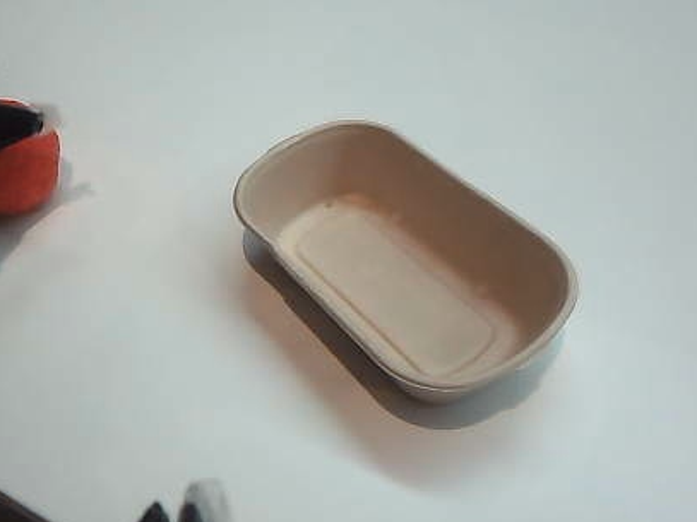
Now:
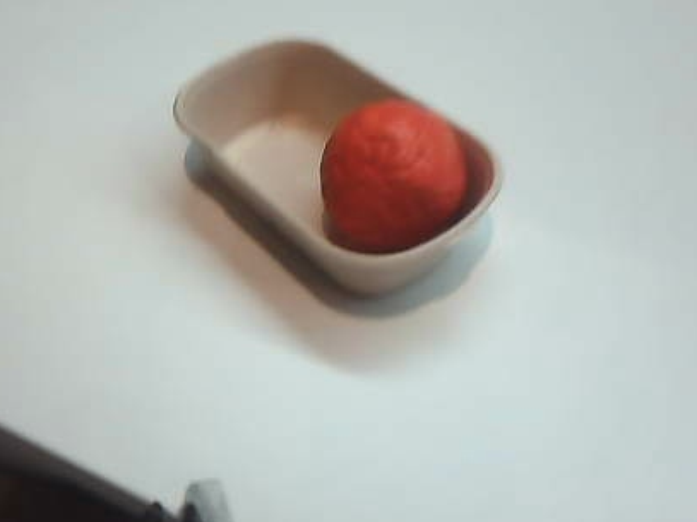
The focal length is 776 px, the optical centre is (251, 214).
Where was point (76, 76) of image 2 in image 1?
[133, 144]
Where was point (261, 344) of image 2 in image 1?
[321, 454]
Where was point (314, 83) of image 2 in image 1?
[375, 165]
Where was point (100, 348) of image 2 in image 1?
[158, 451]
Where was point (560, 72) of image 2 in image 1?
[634, 151]
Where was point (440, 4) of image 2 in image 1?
[506, 69]
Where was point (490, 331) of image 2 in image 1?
[561, 449]
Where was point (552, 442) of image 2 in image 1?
out of view
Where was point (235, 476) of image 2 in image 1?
out of view
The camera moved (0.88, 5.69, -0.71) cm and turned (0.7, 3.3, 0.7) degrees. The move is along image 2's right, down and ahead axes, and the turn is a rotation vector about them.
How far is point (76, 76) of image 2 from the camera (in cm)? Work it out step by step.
Same point in image 1: (133, 144)
Lens distortion: small
With the camera's turn undone = (133, 144) rotated by (-0.7, -3.3, -0.7) degrees = (86, 155)
Parallax in y = 155 - 76 = 79 px
Pixels from centre = 155 - 214 = -59 px
Depth = (focal length * move down - pixels from centre * move ahead) / parallax = (776 * 5.69 - (-59) * (-0.71)) / 79 = (4415.44 - 41.89) / 79 = 4373.55 / 79 = 55.4 cm
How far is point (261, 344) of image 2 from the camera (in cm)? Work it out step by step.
Same point in image 1: (321, 454)
Lens distortion: small
With the camera's turn undone = (321, 454) rotated by (-0.7, -3.3, -0.7) degrees = (279, 463)
Parallax in y = 463 - 344 = 119 px
Pixels from centre = 463 - 214 = 249 px
Depth = (focal length * move down - pixels from centre * move ahead) / parallax = (776 * 5.69 - 249 * (-0.71)) / 119 = (4415.44 - (-176.79)) / 119 = 4592.23 / 119 = 38.6 cm
